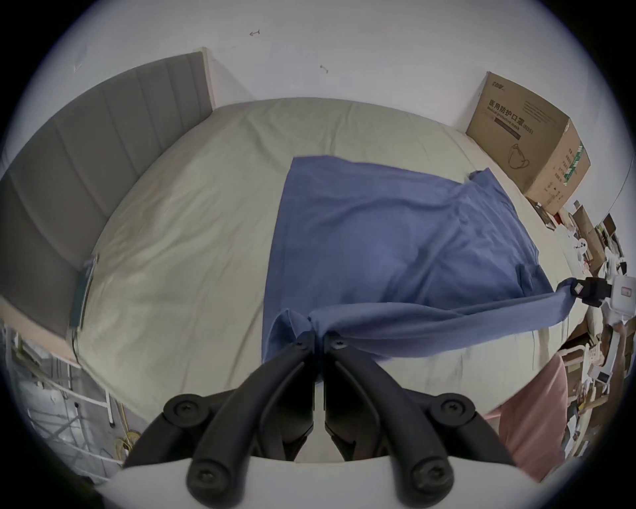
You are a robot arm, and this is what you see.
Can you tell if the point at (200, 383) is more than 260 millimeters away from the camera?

no

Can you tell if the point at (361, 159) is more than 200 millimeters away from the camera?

yes

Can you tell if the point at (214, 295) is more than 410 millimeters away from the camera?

no

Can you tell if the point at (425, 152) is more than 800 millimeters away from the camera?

no

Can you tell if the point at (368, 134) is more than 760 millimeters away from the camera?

no

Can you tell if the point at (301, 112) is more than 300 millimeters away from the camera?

yes

